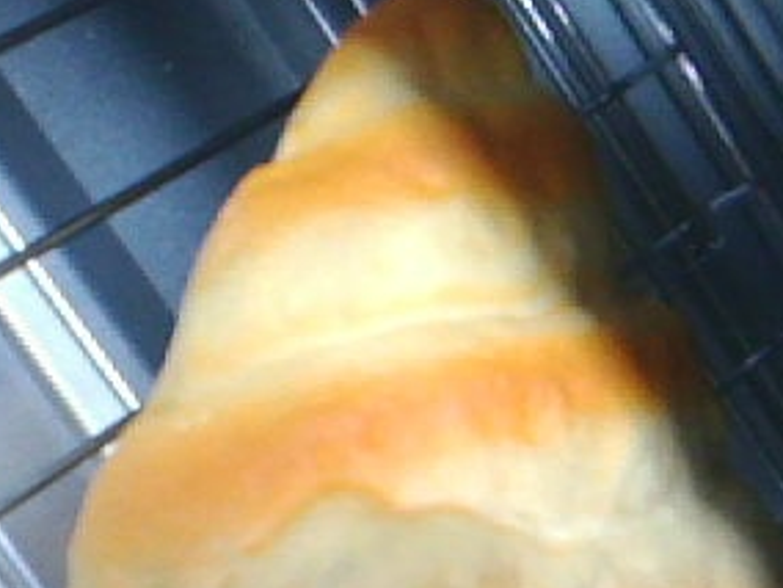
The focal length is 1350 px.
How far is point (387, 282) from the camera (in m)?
0.132
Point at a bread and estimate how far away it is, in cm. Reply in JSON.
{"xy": [420, 481], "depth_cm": 11.9}
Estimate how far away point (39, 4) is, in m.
0.224
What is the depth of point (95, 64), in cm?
22.6
